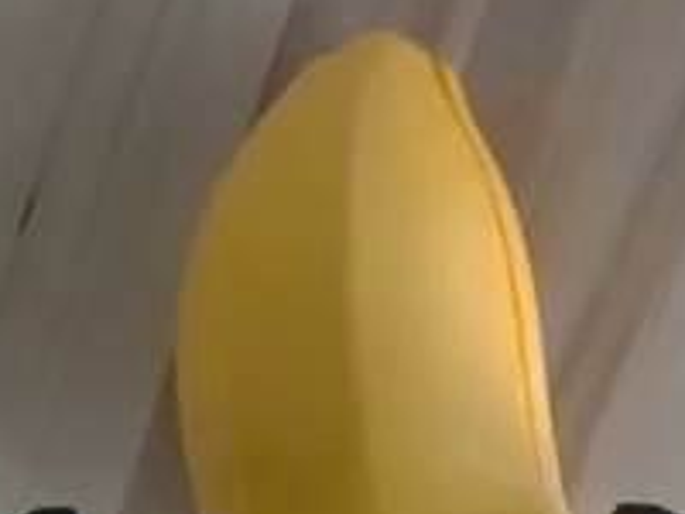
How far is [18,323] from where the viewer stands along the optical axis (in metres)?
0.117

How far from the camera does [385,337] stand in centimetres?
10.1

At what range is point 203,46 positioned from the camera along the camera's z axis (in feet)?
0.382

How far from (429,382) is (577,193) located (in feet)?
0.122

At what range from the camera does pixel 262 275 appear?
0.105 meters

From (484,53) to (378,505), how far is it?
0.051 meters

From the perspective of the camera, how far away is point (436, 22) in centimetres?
12.2

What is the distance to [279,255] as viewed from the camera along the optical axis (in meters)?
0.105

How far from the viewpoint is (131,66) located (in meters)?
0.115

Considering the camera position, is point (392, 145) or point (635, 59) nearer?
point (392, 145)

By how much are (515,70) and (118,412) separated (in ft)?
0.188

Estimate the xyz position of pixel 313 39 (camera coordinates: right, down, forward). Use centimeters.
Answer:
(-0.3, -2.2, 11.9)

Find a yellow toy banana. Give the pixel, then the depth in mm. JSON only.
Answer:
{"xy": [388, 430], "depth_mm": 101}

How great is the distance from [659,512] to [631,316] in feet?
0.114

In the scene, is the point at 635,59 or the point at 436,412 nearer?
the point at 436,412

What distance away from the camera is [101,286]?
119 millimetres

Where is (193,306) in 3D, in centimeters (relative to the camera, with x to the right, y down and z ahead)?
(-1.5, 0.5, 11.2)
